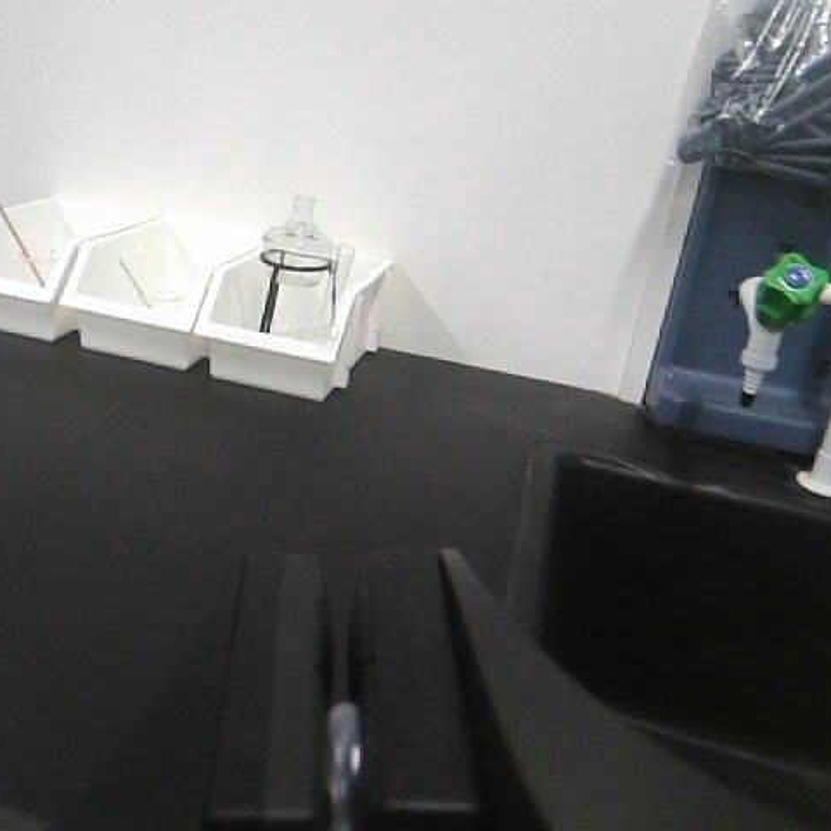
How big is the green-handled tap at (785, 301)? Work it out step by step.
Physical span ≈ 5.5 cm
Opposite edges: (773, 330), (804, 259)
Span in pixels = √((804 − 773)² + (330 − 259)²) = 77 px
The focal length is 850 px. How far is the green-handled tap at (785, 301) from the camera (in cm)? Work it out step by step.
Distance = focal length × physical span / span in pixels = 850 × 5.5 / 77 = 60.7 cm
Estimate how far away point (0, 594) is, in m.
0.538
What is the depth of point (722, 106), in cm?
80.1
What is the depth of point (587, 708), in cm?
8.5
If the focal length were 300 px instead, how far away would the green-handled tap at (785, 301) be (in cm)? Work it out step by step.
Distance = focal length × physical span / span in pixels = 300 × 5.5 / 77 = 21.4 cm
